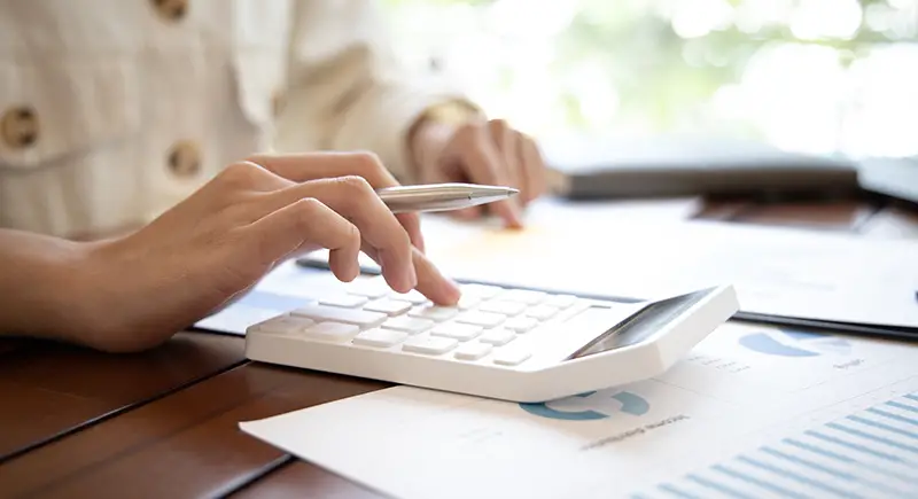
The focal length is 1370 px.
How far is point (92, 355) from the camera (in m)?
0.508
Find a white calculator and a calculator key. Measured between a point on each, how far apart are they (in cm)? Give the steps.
White calculator: at (490, 337), depth: about 47.9 cm
Calculator key: at (341, 316), depth: about 51.0 cm
Difference in the image plane: about 5.5 cm
Depth difference = 51.0 - 47.9 = 3.1 cm
Total distance = sqrt(difference in the image plane^2 + depth difference^2) = sqrt(5.5^2 + 3.1^2) = 6.3 cm
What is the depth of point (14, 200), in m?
0.718
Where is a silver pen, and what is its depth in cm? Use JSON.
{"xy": [442, 196], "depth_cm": 53.4}
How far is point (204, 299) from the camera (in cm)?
50.5
